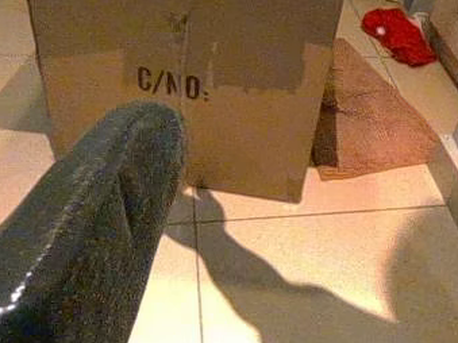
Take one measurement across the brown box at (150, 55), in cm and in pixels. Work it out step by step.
Physical size: about 47.1 cm
Endpoints: (35, 32), (322, 91)
Size in pixels = sqrt((322 - 35)^2 + (91 - 32)^2) = 293 px
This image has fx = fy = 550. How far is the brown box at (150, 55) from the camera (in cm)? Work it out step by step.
Distance from the camera = focal length * physical size / size in pixels = 550 * 47.1 / 293 = 88.4 cm
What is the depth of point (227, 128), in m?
0.958
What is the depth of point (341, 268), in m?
0.955
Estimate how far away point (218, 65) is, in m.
0.880
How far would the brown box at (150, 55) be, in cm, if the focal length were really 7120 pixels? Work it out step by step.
Distance from the camera = focal length * physical size / size in pixels = 7120 * 47.1 / 293 = 1144.5 cm
